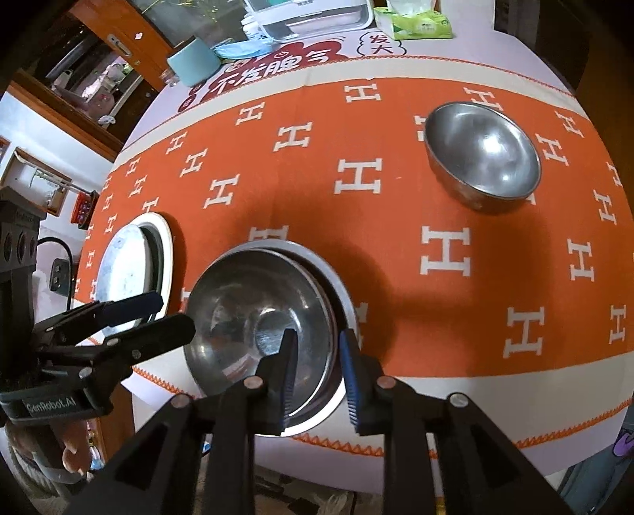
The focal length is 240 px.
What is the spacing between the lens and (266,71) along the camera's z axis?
1.130 ft

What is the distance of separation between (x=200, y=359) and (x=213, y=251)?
14.1cm

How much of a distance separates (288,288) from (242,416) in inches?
3.81

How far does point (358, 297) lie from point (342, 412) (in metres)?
0.102

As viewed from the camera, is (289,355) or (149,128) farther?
(149,128)

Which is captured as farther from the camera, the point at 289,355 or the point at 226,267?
the point at 226,267

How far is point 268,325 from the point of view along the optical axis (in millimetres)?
162

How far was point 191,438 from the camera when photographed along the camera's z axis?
0.054m

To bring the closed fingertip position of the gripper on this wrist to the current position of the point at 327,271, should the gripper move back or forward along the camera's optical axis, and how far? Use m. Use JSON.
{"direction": "forward", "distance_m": 0.030}

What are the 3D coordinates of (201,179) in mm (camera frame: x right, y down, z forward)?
(-167, -135, 301)

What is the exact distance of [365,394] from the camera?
0.074 metres

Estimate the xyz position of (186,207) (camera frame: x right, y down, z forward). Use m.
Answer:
(-0.184, -0.092, 0.296)

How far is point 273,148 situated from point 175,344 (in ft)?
0.837

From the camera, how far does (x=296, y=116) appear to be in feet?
0.916

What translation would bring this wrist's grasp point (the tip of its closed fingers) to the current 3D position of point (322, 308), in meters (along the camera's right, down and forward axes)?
(0.002, -0.015, 0.013)

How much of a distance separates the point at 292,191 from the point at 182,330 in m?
0.183

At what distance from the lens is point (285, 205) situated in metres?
0.247

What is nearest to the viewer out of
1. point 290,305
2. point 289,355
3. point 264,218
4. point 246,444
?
point 246,444

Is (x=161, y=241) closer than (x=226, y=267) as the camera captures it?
No

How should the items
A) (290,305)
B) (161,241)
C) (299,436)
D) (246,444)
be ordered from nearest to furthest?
(246,444) → (290,305) → (299,436) → (161,241)

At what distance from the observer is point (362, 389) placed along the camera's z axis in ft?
0.249

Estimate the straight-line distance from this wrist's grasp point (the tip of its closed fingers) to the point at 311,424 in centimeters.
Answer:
6.7

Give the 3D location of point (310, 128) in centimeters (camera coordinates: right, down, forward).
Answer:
(-1.0, -18.0, 26.5)

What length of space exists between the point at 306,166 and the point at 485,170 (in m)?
0.187

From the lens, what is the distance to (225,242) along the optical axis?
25.9 cm

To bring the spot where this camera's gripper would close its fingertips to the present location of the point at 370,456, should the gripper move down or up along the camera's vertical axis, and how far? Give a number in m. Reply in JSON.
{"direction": "down", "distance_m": 0.127}

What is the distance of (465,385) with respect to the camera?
0.159 m
